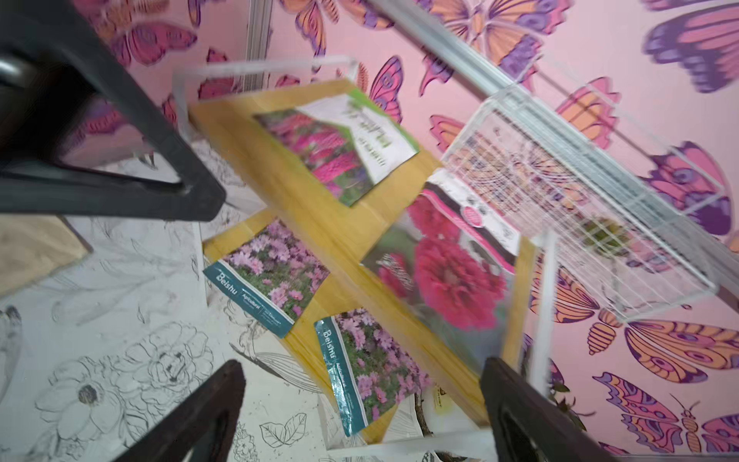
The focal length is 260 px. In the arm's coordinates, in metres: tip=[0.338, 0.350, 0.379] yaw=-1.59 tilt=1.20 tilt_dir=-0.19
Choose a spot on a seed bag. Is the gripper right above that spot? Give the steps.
Seed bag: at (373, 343)
Going straight down, the gripper lands at: (253, 438)
Error right in the picture ≈ 0.101 m
Error up in the picture ≈ 0.082 m
Picture right, in the arm's axes = (cos(yaw), sin(yaw)) = (cos(-1.59), sin(-1.59)) = (-0.019, -1.000)
Picture up, in the arm's axes = (-sin(yaw), cos(yaw)) = (1.000, -0.019)
Move = error right * picture right + error up * picture up = 0.101 * (-0.019, -1.000) + 0.082 * (1.000, -0.019) = (0.080, -0.103) m
Goal = tip + move = (0.338, 0.350) + (0.080, -0.103) = (0.418, 0.247) m
Distance to move = sqrt(0.080^2 + (-0.103)^2) = 0.130 m
Lined up (within 0.02 m)? 0.130 >= 0.02, so no
